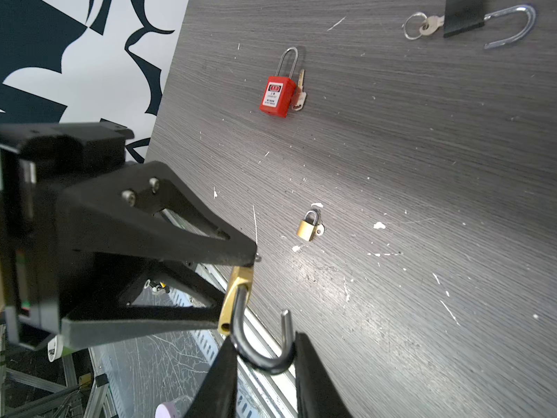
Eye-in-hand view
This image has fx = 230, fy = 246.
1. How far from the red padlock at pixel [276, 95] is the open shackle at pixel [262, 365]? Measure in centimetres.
31.6 cm
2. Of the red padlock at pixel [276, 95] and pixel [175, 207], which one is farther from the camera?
The red padlock at pixel [276, 95]
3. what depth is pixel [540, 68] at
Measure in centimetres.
19.4 cm
